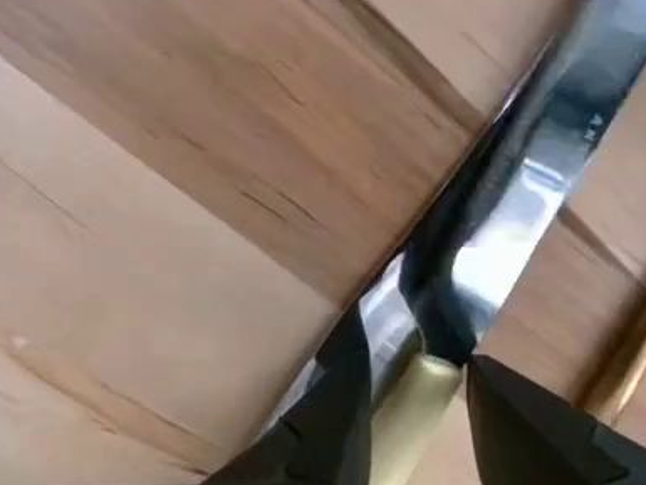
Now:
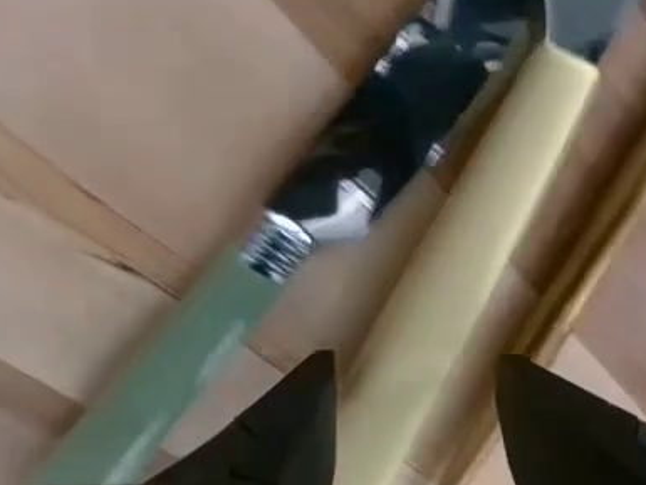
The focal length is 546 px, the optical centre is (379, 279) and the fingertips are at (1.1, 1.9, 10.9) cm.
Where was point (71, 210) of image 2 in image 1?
[153, 433]
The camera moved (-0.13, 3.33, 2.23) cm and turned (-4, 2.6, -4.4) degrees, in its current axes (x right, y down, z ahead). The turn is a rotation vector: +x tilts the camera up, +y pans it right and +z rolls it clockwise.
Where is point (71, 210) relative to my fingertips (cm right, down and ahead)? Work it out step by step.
In image 1: (153, 433)
Lens distortion: small
With the camera's turn undone = (153, 433) rotated by (4, -2.6, 4.4) degrees = (118, 377)
Shift in y = 377 - 210 = 167 px
Pixels from centre = 377 - 279 = 98 px
Depth = (focal length * move down - pixels from centre * move ahead) / shift = (546 * 3.33 - 98 * 2.23) / 167 = (1818.18 - 218.54) / 167 = 1599.64 / 167 = 9.6 cm
Right of the camera = (x - centre x) * depth / focal length = (71 - 379) * 9.6 / 546 = -5.4 cm
Down from the camera = (y - centre y) * depth / focal length = (210 - 279) * 9.6 / 546 = -1.2 cm
From the fingertips = (right, down, depth) - fingertips = (-5.4, -1.2, 9.6) - (1.1, 1.9, 10.9) = (-6.5, -3.1, -1.3) cm
Would closing now pinch that exact spot? no
